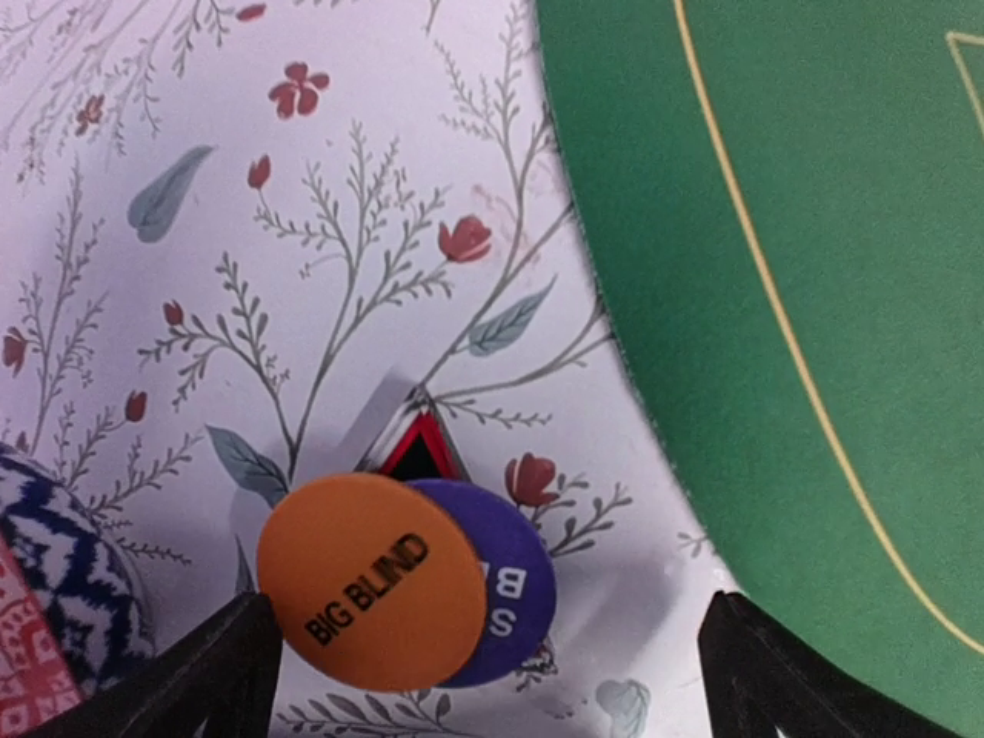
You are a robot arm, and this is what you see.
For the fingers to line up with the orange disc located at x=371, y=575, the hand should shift 0.023 metres to the left.
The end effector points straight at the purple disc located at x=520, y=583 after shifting 0.006 metres to the right and 0.008 metres up.
